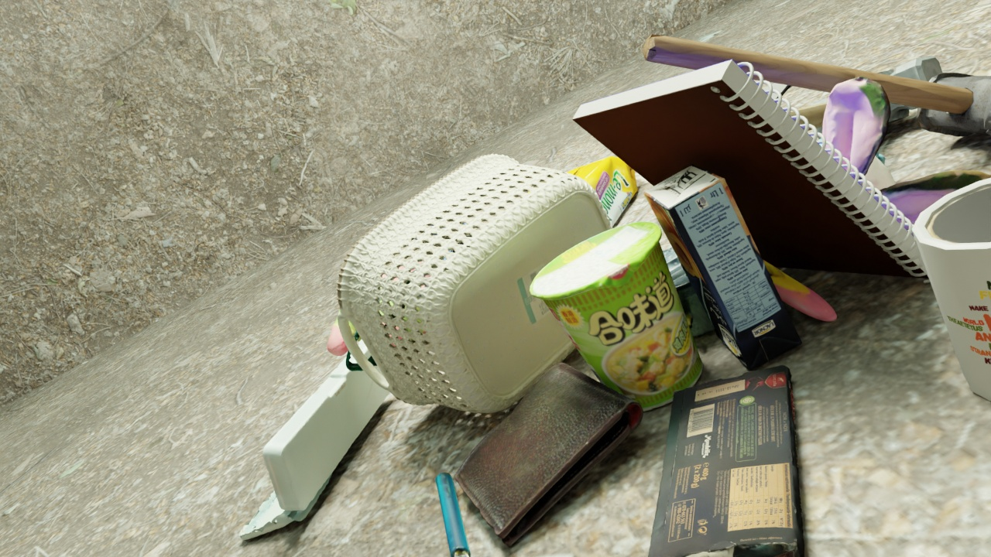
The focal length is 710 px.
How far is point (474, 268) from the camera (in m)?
0.562
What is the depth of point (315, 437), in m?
0.631
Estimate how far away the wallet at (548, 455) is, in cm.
48.1
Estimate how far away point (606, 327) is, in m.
0.452
